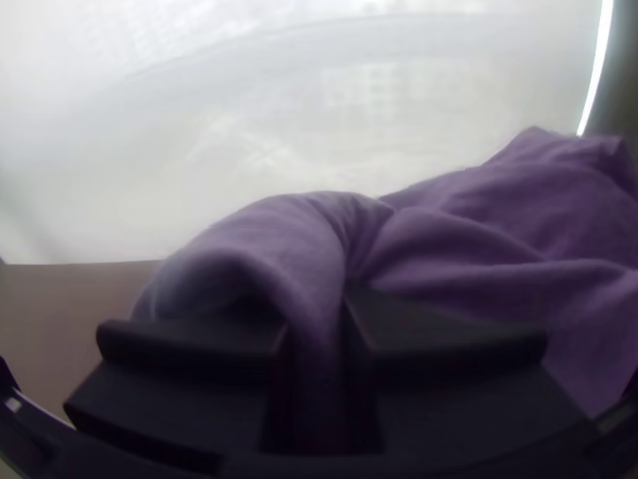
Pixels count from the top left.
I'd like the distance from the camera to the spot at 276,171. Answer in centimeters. Depth: 48.1cm.
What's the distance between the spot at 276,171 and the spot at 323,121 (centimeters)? That's roughly 11.0cm.
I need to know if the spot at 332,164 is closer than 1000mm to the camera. yes
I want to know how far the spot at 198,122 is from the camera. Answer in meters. 0.457m.
